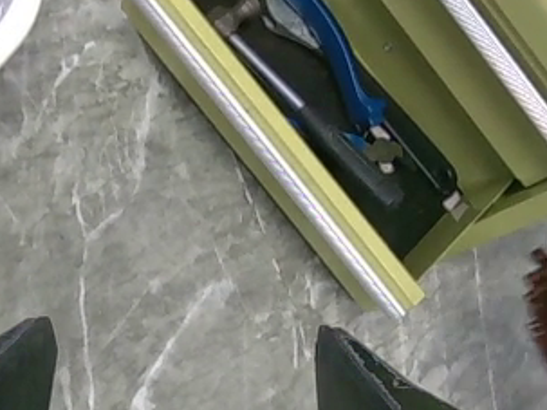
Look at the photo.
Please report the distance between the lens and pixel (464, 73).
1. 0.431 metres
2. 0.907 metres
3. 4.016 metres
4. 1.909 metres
1. 0.431 metres
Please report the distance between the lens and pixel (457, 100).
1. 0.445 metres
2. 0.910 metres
1. 0.445 metres
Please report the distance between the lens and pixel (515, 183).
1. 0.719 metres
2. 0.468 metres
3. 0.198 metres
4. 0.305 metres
2. 0.468 metres
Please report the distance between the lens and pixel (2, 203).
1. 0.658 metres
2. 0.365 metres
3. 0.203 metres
2. 0.365 metres
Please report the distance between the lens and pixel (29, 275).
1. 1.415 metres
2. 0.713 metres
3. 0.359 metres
3. 0.359 metres
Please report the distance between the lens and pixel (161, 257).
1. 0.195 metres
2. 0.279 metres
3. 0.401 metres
3. 0.401 metres
